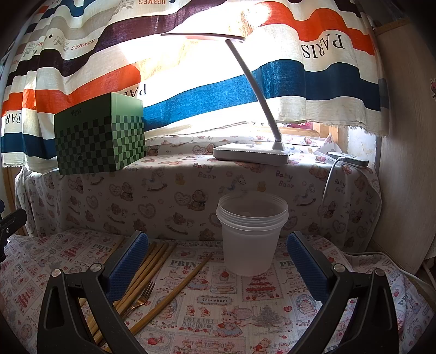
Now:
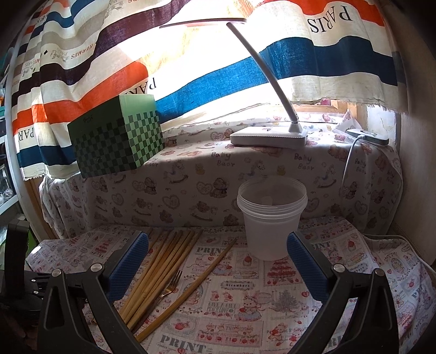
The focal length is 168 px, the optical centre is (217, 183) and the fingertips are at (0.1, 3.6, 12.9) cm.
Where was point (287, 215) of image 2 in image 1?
[268, 228]
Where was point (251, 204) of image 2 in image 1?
[232, 215]
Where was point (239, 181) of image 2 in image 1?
[218, 195]
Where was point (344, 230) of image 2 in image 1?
[323, 247]
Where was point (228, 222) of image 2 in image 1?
[203, 237]
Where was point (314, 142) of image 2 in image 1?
[295, 162]
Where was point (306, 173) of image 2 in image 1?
[286, 191]
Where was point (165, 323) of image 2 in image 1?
[137, 337]
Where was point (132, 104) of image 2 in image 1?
[121, 104]
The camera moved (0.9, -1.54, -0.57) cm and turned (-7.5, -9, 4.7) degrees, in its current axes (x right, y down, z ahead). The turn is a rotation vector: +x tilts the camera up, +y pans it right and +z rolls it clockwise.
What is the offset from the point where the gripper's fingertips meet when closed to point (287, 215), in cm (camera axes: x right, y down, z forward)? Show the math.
Same point in image 1: (268, 228)
Lens distortion: too large to triangulate
Depth by eye ≈ 18.1 cm
Right of the camera ≈ 8.1 cm
Down from the camera ≈ 3.7 cm
From the fingertips = (right, down, depth) − fingertips = (8.1, 3.7, 18.1) − (0.1, 3.6, 12.9) = (8.0, 0.1, 5.2) cm
Would the fingertips close on that exact spot? no
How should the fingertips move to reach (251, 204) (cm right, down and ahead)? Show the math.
Same point in image 1: (232, 215)
Lens distortion: small
With the camera's turn undone = (232, 215) rotated by (7.5, 9, -4.7) degrees = (260, 191)
Shift in y = 191 − 204 = -13 px
Pixels from centre = 191 − 183 = 8 px
Depth = (focal length × move down − pixels from centre × move ahead) / shift = (168 × (-1.54) − 8 × (-0.57)) / (-13) = (-258.72 − (-4.56)) / (-13) = -254.16 / (-13) = 19.6 cm
Right of the camera = (x − centre x) × depth / focal length = (251 − 217) × 19.6 / 168 = 4.0 cm
Down from the camera = (y − centre y) × depth / focal length = (204 − 183) × 19.6 / 168 = 2.5 cm
From the fingertips = (right, down, depth) − fingertips = (4.0, 2.5, 19.6) − (0.1, 3.6, 12.9) = (3.9, -1.1, 6.7) cm
Would the fingertips close on that exact spot? no
